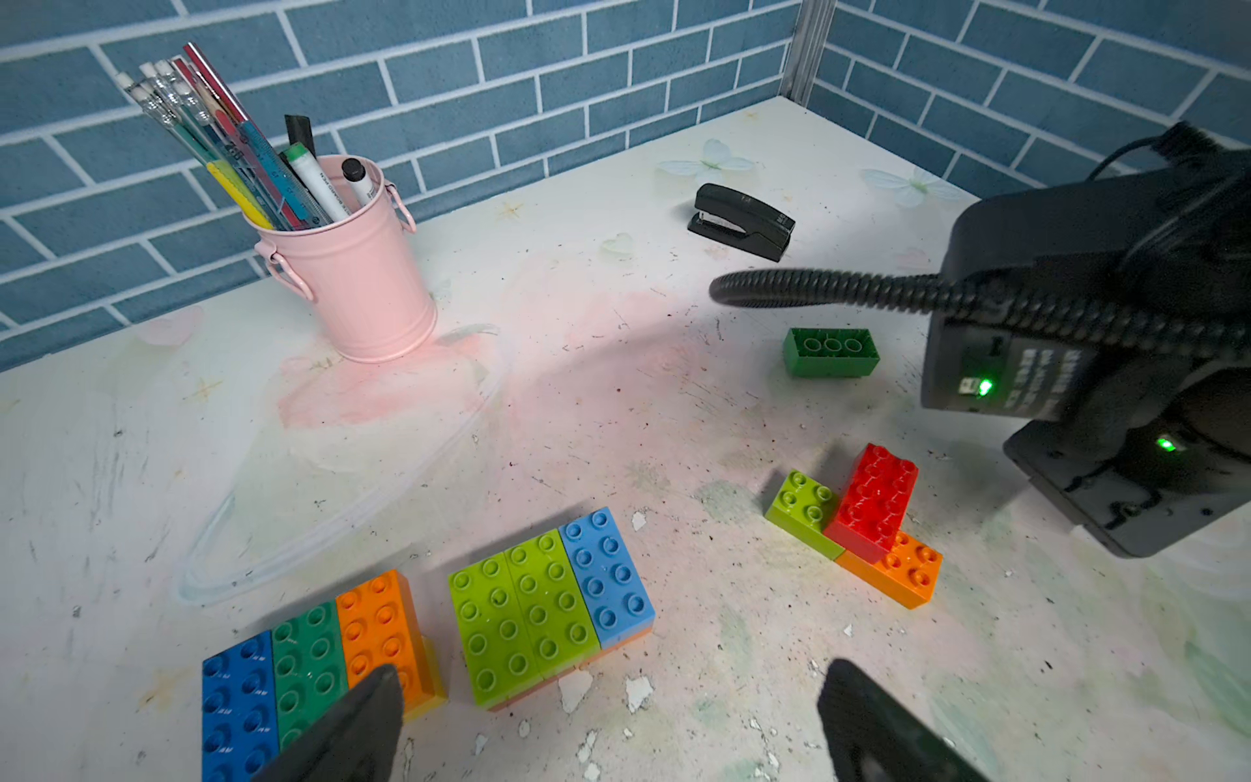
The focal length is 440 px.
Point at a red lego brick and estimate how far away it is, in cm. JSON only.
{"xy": [862, 528], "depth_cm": 25.1}
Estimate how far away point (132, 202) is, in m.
0.38
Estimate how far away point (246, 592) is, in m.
0.27
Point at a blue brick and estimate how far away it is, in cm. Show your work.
Location: (614, 593)
Opposite edges: (581, 589), (634, 566)
Size in pixels = √((634 − 581)² + (589 − 566)²) = 58 px
True size ≈ 3.0 cm
Depth = focal length × true size ÷ size in pixels = 440 × 3.0 ÷ 58 = 22.8 cm
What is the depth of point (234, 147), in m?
0.26
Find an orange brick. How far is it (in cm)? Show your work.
Location: (901, 577)
Opposite edges: (877, 588), (909, 536)
Size in pixels = √((909 − 877)² + (588 − 536)²) = 61 px
True size ≈ 3.5 cm
Depth = focal length × true size ÷ size in pixels = 440 × 3.5 ÷ 61 = 25.2 cm
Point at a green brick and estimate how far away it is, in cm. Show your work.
Location: (805, 503)
Opposite edges: (800, 540), (830, 490)
Size in pixels = √((830 − 800)² + (540 − 490)²) = 58 px
True size ≈ 3.6 cm
Depth = focal length × true size ÷ size in pixels = 440 × 3.6 ÷ 58 = 27.3 cm
